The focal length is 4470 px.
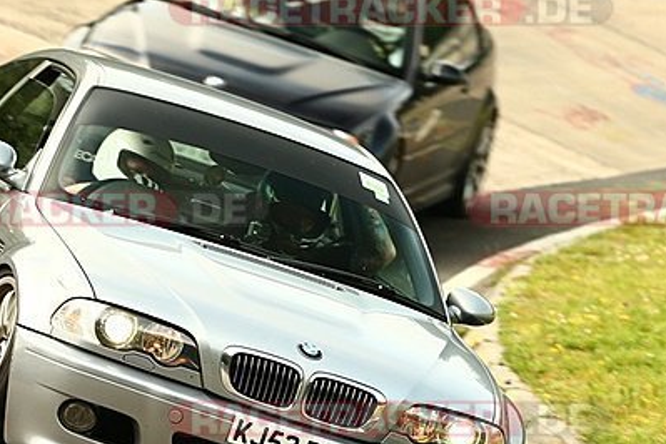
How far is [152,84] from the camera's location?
18874 mm

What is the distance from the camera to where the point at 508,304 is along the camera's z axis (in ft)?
88.4

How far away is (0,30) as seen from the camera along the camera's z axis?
35.9m

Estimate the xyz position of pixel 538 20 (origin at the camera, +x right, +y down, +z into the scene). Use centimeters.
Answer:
(215, -211, 4674)

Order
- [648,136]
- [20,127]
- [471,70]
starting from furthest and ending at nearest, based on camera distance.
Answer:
[648,136]
[471,70]
[20,127]

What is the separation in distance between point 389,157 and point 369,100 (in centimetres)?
37

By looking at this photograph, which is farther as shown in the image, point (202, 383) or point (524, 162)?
point (524, 162)

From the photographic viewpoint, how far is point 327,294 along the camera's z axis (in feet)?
54.7

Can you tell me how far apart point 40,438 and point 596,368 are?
9.01 metres

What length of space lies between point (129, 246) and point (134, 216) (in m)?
0.82

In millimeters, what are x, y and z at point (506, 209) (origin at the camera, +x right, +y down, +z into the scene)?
(1328, -96, 34145)

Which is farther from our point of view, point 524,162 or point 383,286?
point 524,162

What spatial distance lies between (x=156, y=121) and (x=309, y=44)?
1032 centimetres

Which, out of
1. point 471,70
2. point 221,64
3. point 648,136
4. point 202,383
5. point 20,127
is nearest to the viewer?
point 202,383

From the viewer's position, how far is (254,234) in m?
17.3

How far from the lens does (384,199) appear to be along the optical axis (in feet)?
61.4

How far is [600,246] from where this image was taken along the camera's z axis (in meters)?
31.4

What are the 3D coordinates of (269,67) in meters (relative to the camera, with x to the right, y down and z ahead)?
(-0.38, -0.93, 27.01)

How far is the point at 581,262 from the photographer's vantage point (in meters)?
30.1

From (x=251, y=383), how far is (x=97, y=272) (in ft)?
2.72

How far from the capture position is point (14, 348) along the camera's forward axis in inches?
604

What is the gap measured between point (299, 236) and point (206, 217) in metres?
0.43
